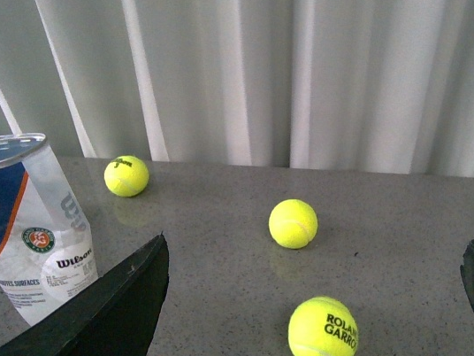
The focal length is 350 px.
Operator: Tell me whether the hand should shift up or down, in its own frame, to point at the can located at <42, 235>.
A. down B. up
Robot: A
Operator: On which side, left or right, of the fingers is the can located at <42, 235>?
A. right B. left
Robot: B
